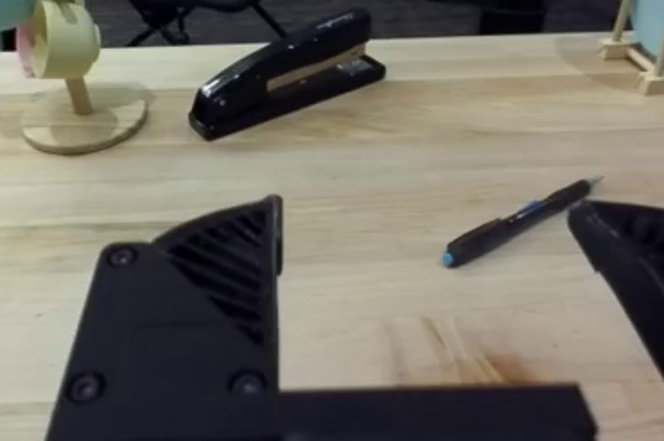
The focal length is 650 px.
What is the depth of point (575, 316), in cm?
36.2
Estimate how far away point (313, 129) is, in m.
0.507
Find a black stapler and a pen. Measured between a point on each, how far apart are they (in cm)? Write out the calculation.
Black stapler: at (311, 67), depth ≈ 54.4 cm
Pen: at (498, 230), depth ≈ 40.4 cm
Offset across the image ≈ 16.3 cm
Depth offset = 54.4 − 40.4 = 14.0 cm
Straight-line distance = √(offset across the image² + depth offset²) = √(16.3² + 14.0²) = 21.5 cm
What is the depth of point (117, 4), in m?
2.593
